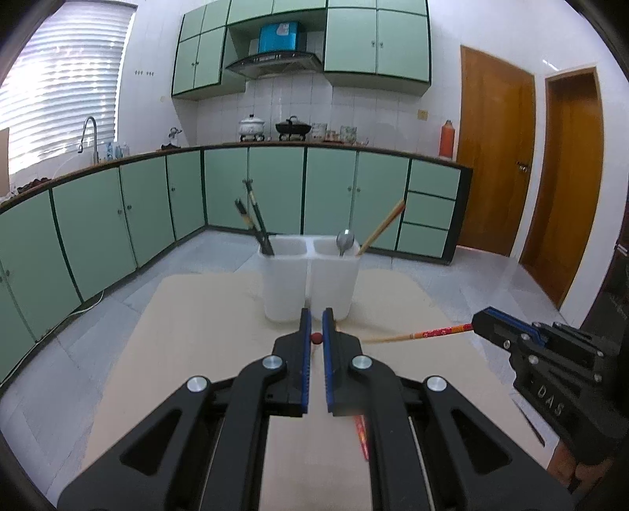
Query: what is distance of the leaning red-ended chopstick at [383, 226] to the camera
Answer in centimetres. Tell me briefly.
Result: Estimated at 31.9 centimeters.
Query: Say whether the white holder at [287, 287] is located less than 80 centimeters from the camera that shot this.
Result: yep
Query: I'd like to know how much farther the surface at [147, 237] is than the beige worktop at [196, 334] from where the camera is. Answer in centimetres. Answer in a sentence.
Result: It's 103.5 centimeters deeper.
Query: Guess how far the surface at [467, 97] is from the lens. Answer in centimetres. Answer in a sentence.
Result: That's 150.3 centimeters.
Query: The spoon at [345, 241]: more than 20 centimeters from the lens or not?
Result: yep
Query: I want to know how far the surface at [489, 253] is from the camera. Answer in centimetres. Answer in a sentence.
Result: It's roughly 204.6 centimeters from the lens.
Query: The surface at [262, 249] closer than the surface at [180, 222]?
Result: yep
